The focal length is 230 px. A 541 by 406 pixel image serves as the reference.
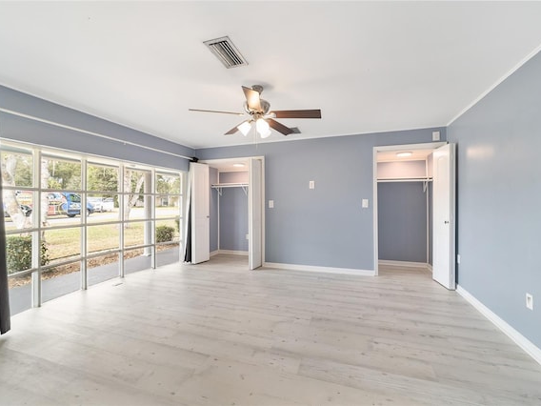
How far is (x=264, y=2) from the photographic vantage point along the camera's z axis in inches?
57.5

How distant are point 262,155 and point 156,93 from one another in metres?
2.42

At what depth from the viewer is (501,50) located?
73.0 inches

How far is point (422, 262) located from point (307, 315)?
3.28 m

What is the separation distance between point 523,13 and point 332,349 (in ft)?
9.35

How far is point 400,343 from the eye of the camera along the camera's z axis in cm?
209

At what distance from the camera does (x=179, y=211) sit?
17.3 feet

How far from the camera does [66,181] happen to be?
343 centimetres

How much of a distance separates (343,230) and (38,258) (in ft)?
14.7

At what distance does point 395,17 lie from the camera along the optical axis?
1541 mm

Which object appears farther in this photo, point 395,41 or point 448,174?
point 448,174

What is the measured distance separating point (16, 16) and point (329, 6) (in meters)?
2.11

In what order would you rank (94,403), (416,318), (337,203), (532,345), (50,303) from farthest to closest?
(337,203) → (50,303) → (416,318) → (532,345) → (94,403)

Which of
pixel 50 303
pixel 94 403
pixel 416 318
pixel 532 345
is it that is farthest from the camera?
pixel 50 303

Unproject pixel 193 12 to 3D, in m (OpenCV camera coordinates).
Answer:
(-0.50, -1.26, 1.56)

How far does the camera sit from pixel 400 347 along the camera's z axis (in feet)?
6.66

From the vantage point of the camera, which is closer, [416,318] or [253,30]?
[253,30]

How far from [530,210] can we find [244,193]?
511 centimetres

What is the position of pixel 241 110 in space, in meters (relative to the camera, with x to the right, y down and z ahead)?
(-0.39, -1.26, 3.17)

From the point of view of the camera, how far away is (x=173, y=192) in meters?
5.20

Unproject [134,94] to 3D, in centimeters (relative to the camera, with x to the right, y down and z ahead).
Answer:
(-158, -126, 278)

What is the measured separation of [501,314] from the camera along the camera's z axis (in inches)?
90.7

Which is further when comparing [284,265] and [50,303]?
[284,265]
